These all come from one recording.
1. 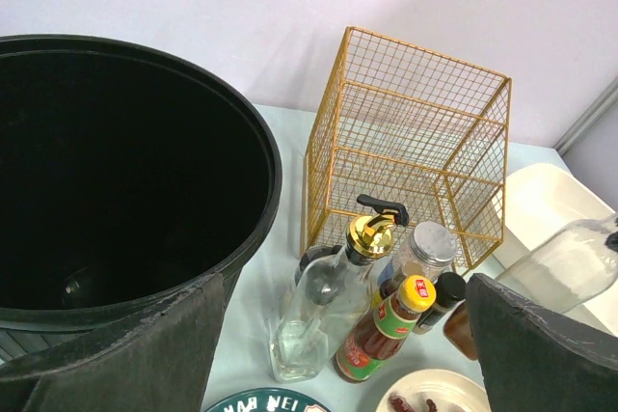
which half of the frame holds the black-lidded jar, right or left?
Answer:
right
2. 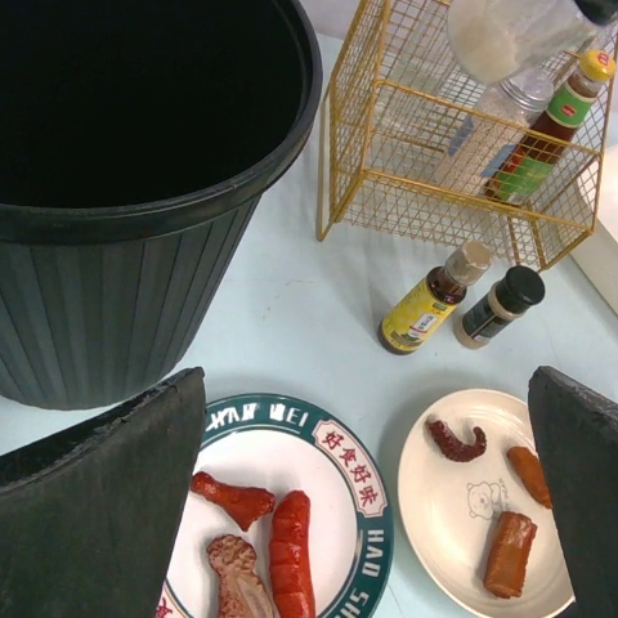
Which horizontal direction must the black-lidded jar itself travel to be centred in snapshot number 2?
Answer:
left
